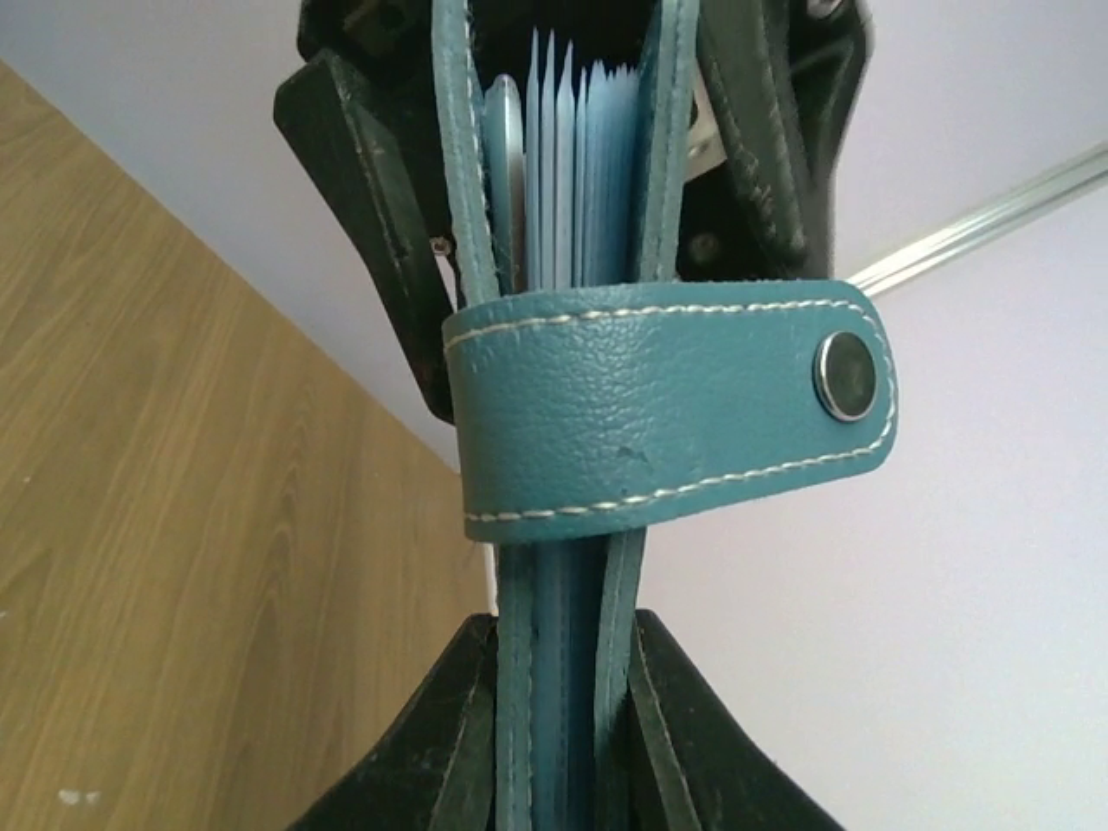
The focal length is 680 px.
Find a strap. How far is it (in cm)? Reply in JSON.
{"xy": [617, 407], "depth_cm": 6.4}
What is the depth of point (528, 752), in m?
0.070
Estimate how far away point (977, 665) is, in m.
0.504
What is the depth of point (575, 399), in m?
0.064
